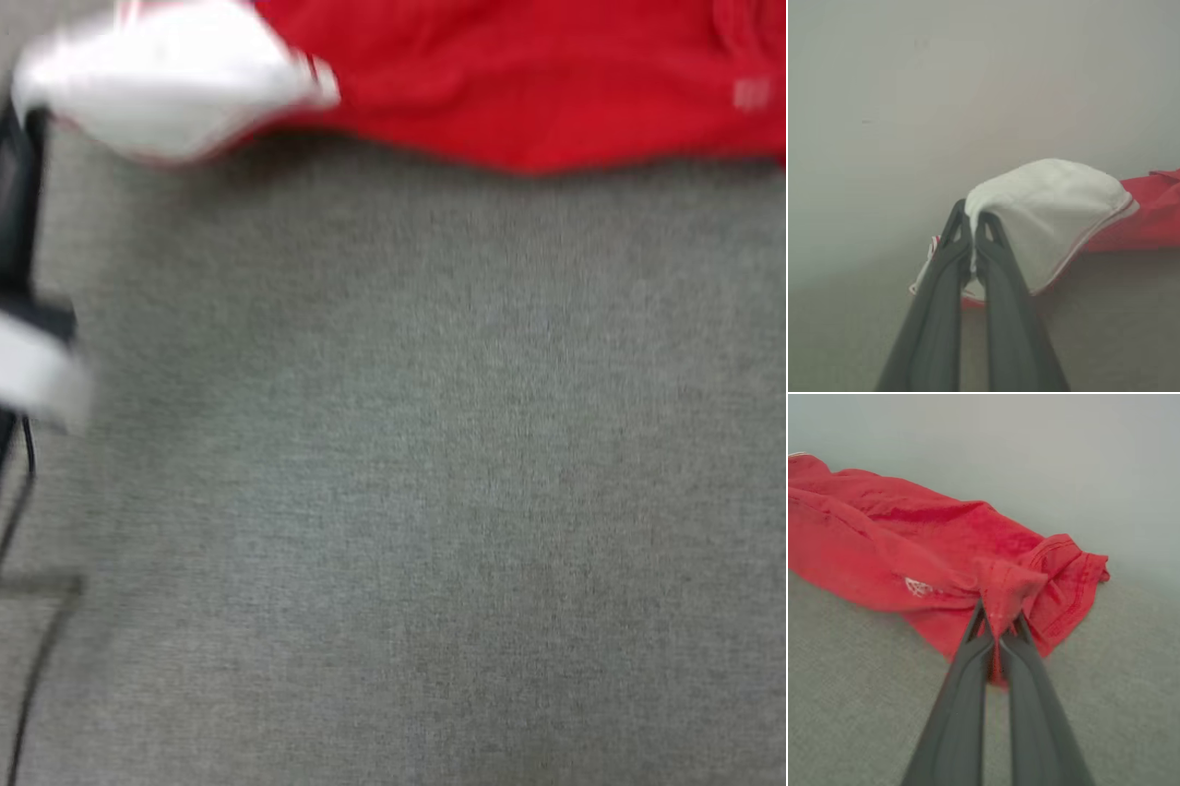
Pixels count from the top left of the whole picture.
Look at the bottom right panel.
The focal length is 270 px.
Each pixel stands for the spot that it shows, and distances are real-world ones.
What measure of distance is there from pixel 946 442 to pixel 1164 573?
1.218 feet

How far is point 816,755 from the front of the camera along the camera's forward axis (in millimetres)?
161

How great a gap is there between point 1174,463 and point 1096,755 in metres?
0.301

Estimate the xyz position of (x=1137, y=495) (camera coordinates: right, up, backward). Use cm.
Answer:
(18.9, 11.6, -31.5)

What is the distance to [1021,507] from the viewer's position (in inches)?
15.92

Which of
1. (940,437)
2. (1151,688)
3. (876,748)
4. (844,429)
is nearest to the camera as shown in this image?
(876,748)

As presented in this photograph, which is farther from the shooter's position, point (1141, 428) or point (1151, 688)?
point (1141, 428)

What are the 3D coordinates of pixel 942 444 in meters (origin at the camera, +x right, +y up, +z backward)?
(-0.063, 0.223, -0.401)

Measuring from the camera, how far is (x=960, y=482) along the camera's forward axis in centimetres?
43.1

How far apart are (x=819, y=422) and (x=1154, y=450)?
575 mm

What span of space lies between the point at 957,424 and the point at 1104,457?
0.675 ft

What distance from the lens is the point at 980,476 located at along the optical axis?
40.5 centimetres

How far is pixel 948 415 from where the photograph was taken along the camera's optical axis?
1.204 feet

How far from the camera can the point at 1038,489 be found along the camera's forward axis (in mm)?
373

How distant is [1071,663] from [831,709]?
17.5 cm

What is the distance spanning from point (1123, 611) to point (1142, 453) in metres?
0.181

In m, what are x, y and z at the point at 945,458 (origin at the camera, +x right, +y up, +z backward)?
(-0.060, 0.208, -0.414)

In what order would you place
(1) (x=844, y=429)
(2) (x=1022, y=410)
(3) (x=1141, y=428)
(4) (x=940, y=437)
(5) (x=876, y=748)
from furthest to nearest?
(1) (x=844, y=429) > (4) (x=940, y=437) > (2) (x=1022, y=410) > (3) (x=1141, y=428) > (5) (x=876, y=748)

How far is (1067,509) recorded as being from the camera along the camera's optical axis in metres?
0.371

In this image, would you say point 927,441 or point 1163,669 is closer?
point 1163,669

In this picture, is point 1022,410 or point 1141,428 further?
point 1022,410

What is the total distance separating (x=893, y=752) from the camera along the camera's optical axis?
0.163 meters

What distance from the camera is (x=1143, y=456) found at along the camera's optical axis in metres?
0.286
